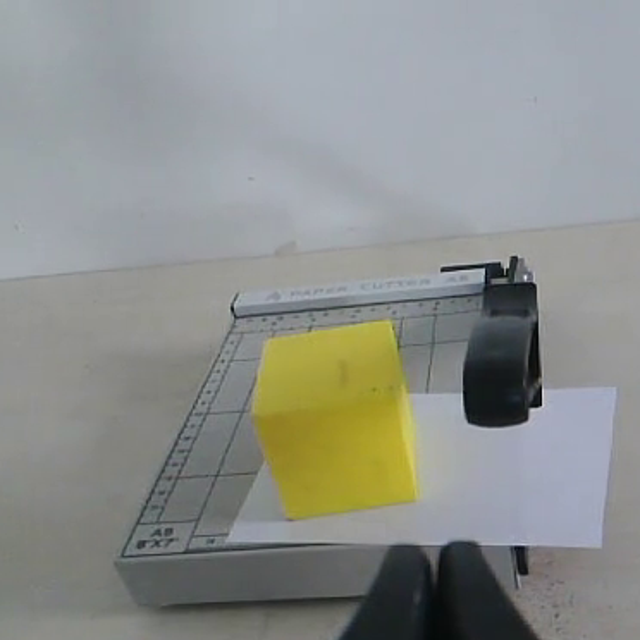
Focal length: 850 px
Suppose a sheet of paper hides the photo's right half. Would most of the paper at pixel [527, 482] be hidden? yes
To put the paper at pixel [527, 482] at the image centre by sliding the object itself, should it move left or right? left
